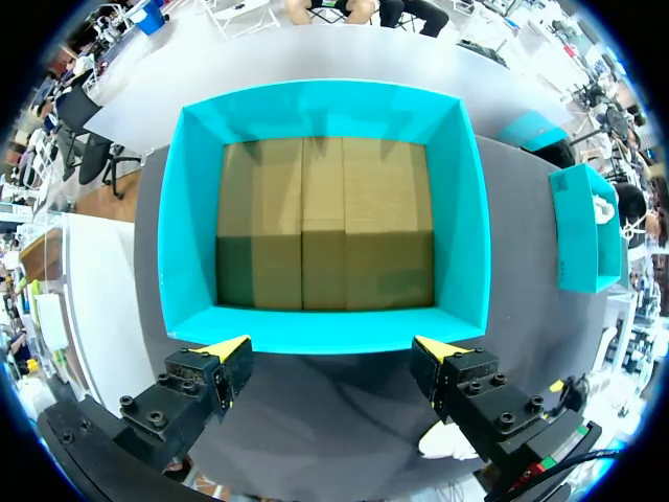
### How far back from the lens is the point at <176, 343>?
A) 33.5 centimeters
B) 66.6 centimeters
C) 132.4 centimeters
A) 33.5 centimeters

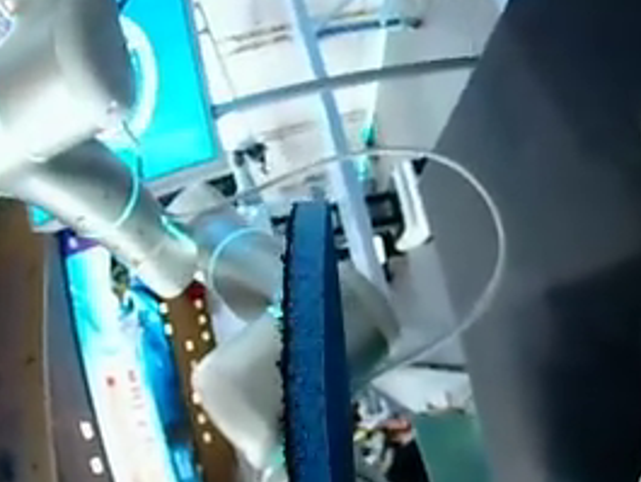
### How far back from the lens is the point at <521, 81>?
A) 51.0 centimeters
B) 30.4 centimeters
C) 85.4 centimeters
A) 51.0 centimeters

